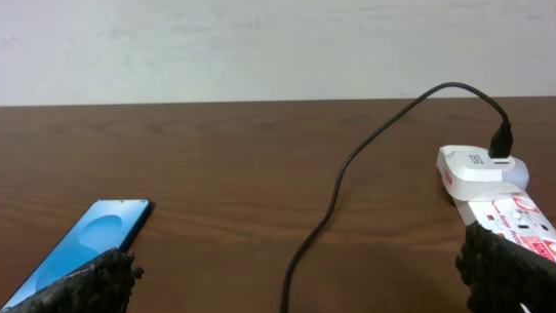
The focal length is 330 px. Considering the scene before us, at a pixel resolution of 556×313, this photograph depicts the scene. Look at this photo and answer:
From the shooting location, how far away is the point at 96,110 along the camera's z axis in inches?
26.04

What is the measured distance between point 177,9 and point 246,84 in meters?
0.172

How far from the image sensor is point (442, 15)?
1.643ft

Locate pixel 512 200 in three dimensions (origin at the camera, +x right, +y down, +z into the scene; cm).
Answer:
(21.7, 4.1, 30.3)

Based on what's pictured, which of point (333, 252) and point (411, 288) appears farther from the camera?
point (333, 252)

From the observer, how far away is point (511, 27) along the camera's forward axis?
19.42 inches

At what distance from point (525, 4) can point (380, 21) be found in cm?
20.8

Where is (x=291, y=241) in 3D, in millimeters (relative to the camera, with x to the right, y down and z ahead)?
(14, 82, 324)

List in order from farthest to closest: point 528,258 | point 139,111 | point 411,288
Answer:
point 139,111 > point 411,288 > point 528,258

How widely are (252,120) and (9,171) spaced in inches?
14.38

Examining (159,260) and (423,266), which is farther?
(159,260)

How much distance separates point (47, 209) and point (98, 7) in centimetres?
38.1

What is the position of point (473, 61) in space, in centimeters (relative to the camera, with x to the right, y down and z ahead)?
(31.7, -15.5, 52.7)

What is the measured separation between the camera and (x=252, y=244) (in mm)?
326

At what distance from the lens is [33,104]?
727 millimetres

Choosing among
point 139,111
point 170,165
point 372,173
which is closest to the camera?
point 372,173

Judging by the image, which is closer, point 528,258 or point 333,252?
point 528,258

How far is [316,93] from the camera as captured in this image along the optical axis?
60.3 centimetres

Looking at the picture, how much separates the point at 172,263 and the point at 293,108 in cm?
35.1

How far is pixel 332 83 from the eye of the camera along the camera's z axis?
58.7 cm

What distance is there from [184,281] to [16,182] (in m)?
0.329

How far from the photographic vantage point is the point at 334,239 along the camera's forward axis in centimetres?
32.2

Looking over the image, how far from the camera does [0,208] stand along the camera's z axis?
41.0cm
